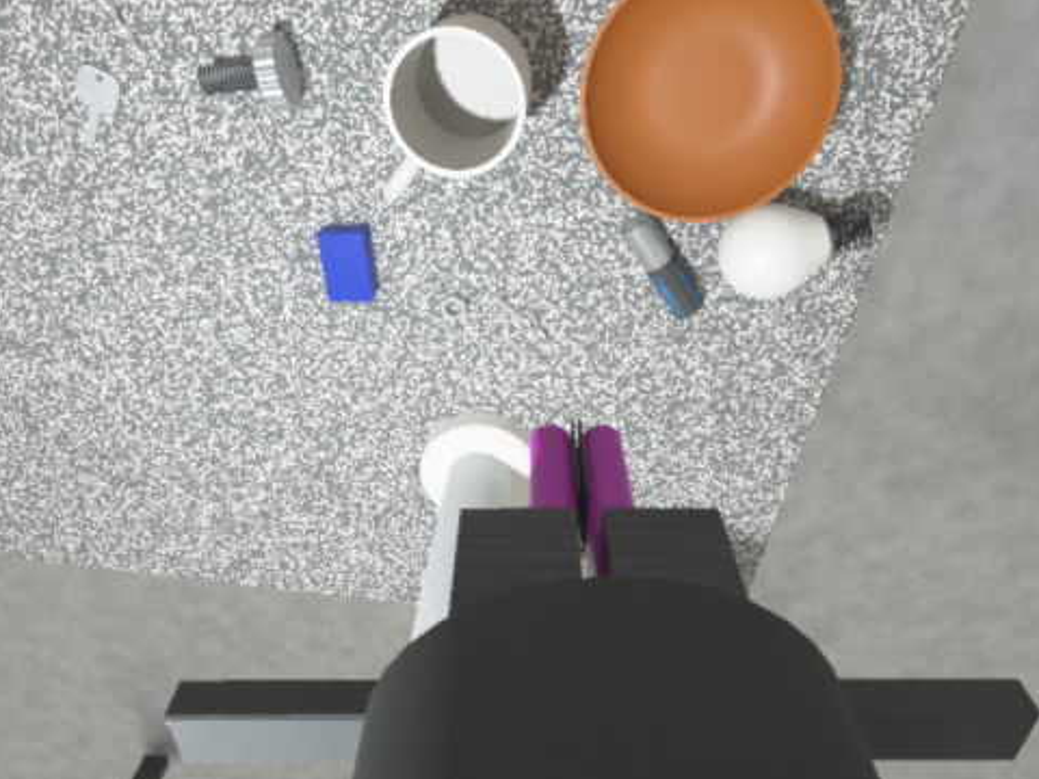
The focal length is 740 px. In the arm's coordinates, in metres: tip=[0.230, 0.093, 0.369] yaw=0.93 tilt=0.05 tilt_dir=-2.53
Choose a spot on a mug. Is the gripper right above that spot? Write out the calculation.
Mug: pixel (455, 98)
Going straight down, the gripper lands at: (568, 124)
Offset right in the picture ~ -0.066 m
Offset up in the picture ~ 0.015 m
Picture right, in the arm's axes = (cos(yaw), sin(yaw)) = (cos(0.93), sin(0.93)) = (0.598, 0.802)
Picture up, in the arm's axes = (-sin(yaw), cos(yaw)) = (-0.802, 0.598)
Move = offset right * picture right + offset up * picture up = -0.066 * (0.598, 0.802) + 0.015 * (-0.802, 0.598) = (-0.051, -0.044) m
Goal = tip + move = (0.230, 0.093) + (-0.051, -0.044) = (0.179, 0.049) m
Length of the move = sqrt((-0.051)**2 + (-0.044)**2) = 0.067 m
Lined up (within 0.02 m)? 0.067 >= 0.02, so no
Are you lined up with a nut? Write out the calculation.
Nut: pixel (453, 312)
Going straight down, the gripper lands at: (568, 124)
Offset right in the picture ~ -0.074 m
Offset up in the picture ~ -0.122 m
Picture right, in the arm's axes = (cos(yaw), sin(yaw)) = (cos(0.93), sin(0.93)) = (0.598, 0.802)
Picture up, in the arm's axes = (-sin(yaw), cos(yaw)) = (-0.802, 0.598)
Move = offset right * picture right + offset up * picture up = -0.074 * (0.598, 0.802) + (-0.122) * (-0.802, 0.598) = (0.054, -0.132) m
Goal = tip + move = (0.230, 0.093) + (0.054, -0.132) = (0.284, -0.039) m
Length of the move = sqrt(0.054**2 + (-0.132)**2) = 0.143 m
Lined up (within 0.02 m)? 0.143 >= 0.02, so no
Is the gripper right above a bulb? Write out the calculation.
Bulb: pixel (786, 245)
Going straight down, the gripper lands at: (568, 124)
Offset right in the picture ~ 0.124 m
Offset up in the picture ~ -0.054 m
Picture right, in the arm's axes = (cos(yaw), sin(yaw)) = (cos(0.93), sin(0.93)) = (0.598, 0.802)
Picture up, in the arm's axes = (-sin(yaw), cos(yaw)) = (-0.802, 0.598)
Move = offset right * picture right + offset up * picture up = 0.124 * (0.598, 0.802) + (-0.054) * (-0.802, 0.598) = (0.117, 0.067) m
Goal = tip + move = (0.230, 0.093) + (0.117, 0.067) = (0.347, 0.160) m
Length of the move = sqrt(0.117**2 + 0.067**2) = 0.135 m
Lined up (within 0.02 m)? 0.135 >= 0.02, so no
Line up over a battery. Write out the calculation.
Battery: pixel (661, 265)
Going straight down, the gripper lands at: (568, 124)
Offset right in the picture ~ 0.059 m
Offset up in the picture ~ -0.079 m
Picture right, in the arm's axes = (cos(yaw), sin(yaw)) = (cos(0.93), sin(0.93)) = (0.598, 0.802)
Picture up, in the arm's axes = (-sin(yaw), cos(yaw)) = (-0.802, 0.598)
Move = offset right * picture right + offset up * picture up = 0.059 * (0.598, 0.802) + (-0.079) * (-0.802, 0.598) = (0.099, 0.000) m
Goal = tip + move = (0.230, 0.093) + (0.099, 0.000) = (0.329, 0.093) m
Length of the move = sqrt(0.099**2 + 0.000**2) = 0.099 m
Lined up before the move (within 0.02 m)? 0.099 >= 0.02, so no
